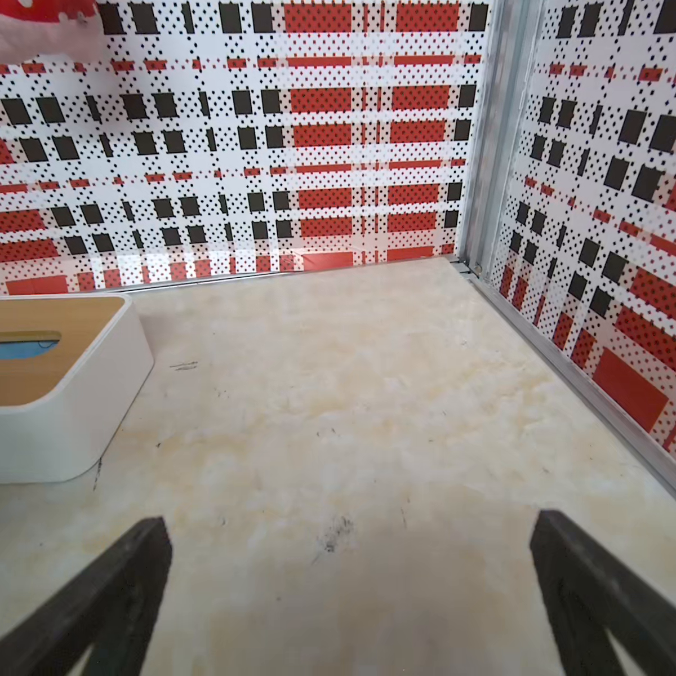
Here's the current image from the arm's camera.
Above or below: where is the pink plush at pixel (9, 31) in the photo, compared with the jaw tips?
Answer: above
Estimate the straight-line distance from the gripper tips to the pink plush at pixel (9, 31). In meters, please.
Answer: 0.383 m
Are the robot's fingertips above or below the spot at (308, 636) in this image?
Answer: above
